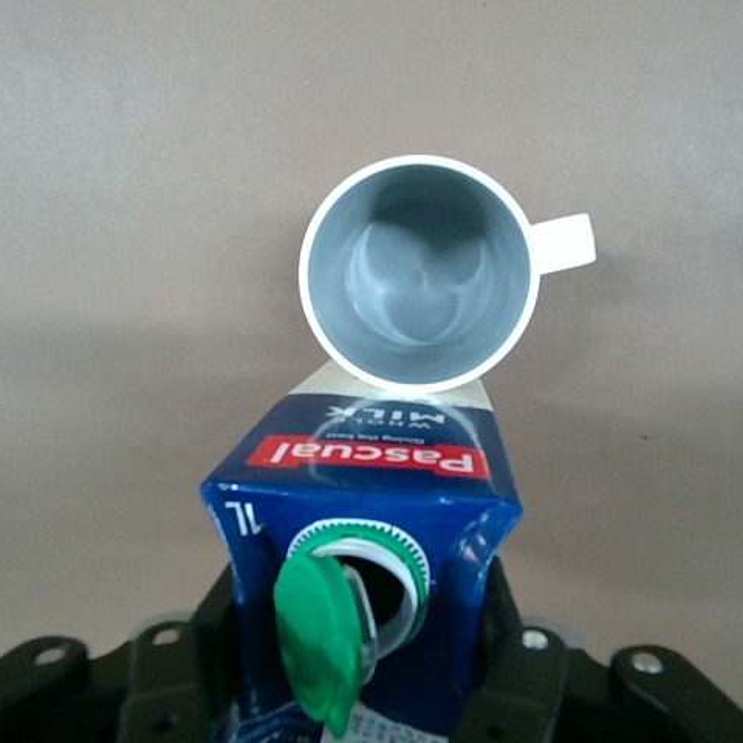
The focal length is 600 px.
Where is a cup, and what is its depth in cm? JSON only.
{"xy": [424, 262], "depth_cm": 29.5}
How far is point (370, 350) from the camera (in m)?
0.26
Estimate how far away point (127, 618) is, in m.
0.35
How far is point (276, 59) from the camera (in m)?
0.28
